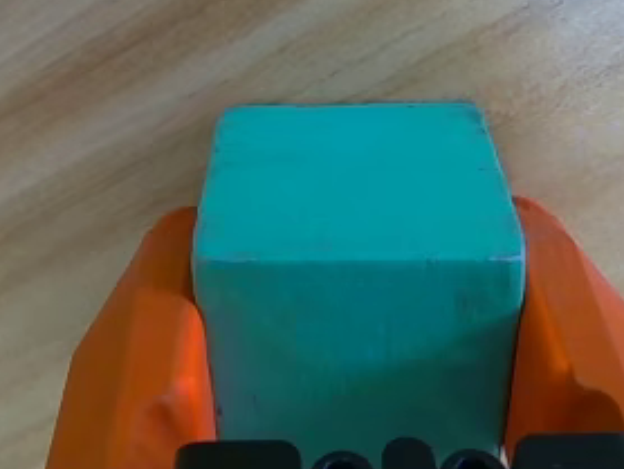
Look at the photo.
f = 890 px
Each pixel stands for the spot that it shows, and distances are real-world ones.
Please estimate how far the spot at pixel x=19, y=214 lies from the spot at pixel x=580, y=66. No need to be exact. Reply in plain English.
Straight-line distance, the spot at pixel x=19, y=214 to the spot at pixel x=580, y=66: 10 centimetres.

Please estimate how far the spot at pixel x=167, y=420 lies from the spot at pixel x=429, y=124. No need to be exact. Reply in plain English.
Straight-line distance, the spot at pixel x=167, y=420 to the spot at pixel x=429, y=124: 6 centimetres.

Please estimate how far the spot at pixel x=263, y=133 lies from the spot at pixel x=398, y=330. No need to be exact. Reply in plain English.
Straight-line distance, the spot at pixel x=263, y=133 to the spot at pixel x=398, y=330: 4 centimetres.

